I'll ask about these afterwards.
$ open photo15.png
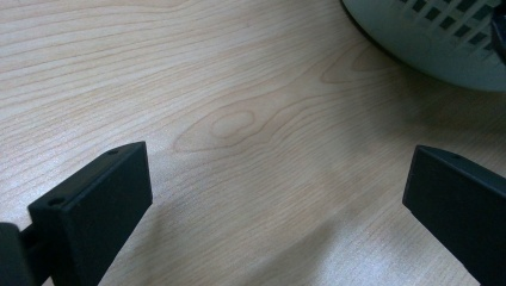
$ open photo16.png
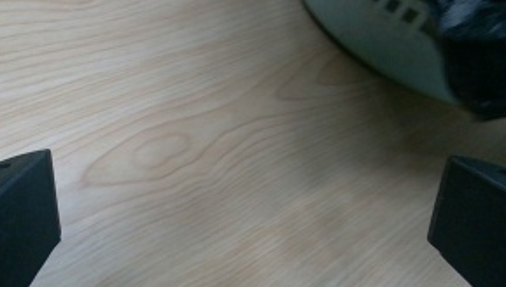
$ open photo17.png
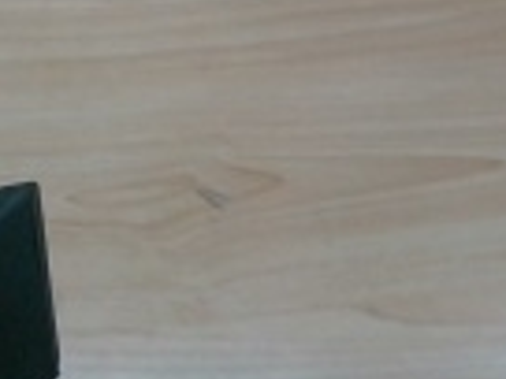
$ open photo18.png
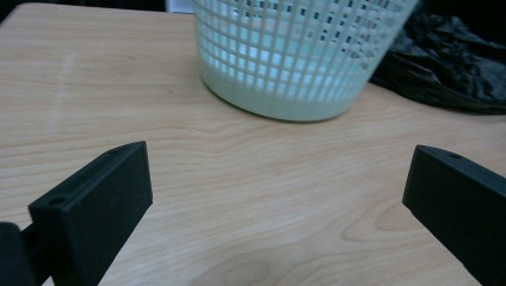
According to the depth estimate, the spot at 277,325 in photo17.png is 8 inches from the camera.
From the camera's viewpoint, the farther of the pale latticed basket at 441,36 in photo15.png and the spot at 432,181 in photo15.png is the pale latticed basket at 441,36 in photo15.png.
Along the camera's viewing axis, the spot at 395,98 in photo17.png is 11 inches out.
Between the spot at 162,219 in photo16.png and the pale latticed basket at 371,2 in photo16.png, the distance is 6 inches.
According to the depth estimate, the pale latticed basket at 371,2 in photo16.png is 8 inches from the camera.
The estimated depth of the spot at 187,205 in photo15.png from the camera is 4 inches.
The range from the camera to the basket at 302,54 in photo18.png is 8 inches.
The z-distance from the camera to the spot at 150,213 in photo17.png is 9 inches.
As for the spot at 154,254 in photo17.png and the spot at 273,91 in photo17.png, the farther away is the spot at 273,91 in photo17.png.
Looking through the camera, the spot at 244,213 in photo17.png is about 9 inches away.
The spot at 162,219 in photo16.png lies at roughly 5 inches from the camera.
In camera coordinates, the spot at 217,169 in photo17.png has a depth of 10 inches.
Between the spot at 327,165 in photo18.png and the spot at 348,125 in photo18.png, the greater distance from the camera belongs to the spot at 348,125 in photo18.png.
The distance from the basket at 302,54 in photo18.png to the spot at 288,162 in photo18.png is 3 inches.
